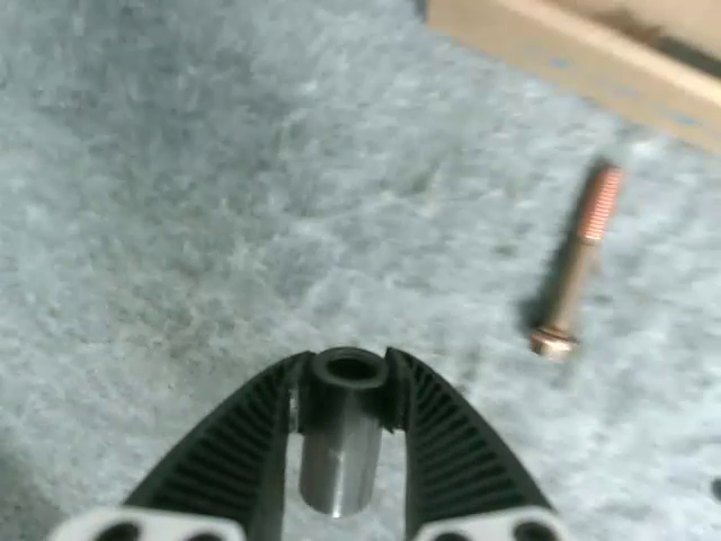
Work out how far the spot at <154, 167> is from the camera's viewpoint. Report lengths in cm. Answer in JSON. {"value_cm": 20.4}
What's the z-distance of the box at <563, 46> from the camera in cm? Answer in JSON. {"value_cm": 14.5}
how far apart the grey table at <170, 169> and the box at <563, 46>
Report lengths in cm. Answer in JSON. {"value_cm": 14.9}
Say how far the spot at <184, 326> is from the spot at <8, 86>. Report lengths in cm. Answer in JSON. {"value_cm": 11.8}
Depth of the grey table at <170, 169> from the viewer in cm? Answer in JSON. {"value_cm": 20.4}
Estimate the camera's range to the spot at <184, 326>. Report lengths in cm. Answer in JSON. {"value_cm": 21.7}
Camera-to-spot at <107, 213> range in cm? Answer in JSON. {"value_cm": 20.9}
